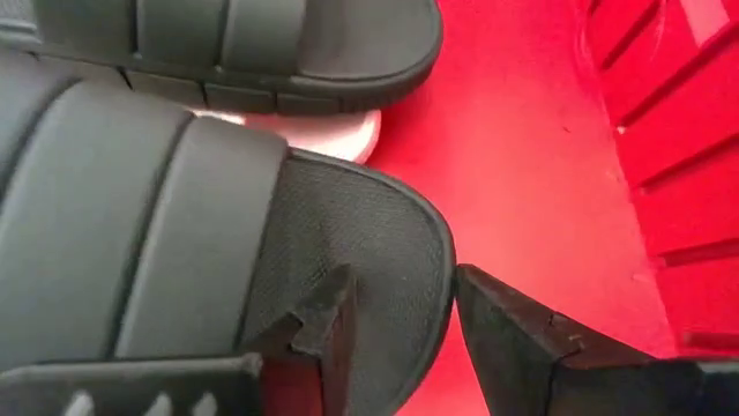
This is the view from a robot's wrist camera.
[request] How far must the arm move sideways so the gripper is aligned with the black slide seen at (x=214, y=252) (m)?
[reply] left: 0.043 m
[request] Figure out if the end effector must move up or down in its own image frame to point at the black slide seen at (x=214, y=252).
[reply] up
